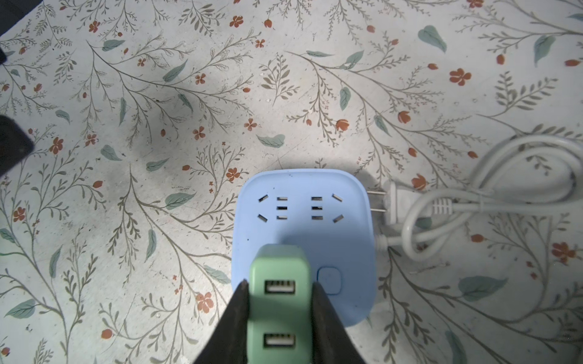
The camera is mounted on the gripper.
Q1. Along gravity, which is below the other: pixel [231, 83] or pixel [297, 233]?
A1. pixel [231, 83]

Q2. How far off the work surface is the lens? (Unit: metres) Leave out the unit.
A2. 0.177

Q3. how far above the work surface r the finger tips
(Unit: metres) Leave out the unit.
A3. 0.074

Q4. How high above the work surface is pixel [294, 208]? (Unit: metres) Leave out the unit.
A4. 0.030

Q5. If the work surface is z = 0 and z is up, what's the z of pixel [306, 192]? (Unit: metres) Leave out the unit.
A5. 0.030

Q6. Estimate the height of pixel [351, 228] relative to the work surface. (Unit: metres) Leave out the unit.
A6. 0.030

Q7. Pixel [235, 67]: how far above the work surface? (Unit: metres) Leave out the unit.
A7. 0.000

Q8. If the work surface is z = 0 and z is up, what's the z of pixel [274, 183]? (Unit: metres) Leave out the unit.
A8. 0.030

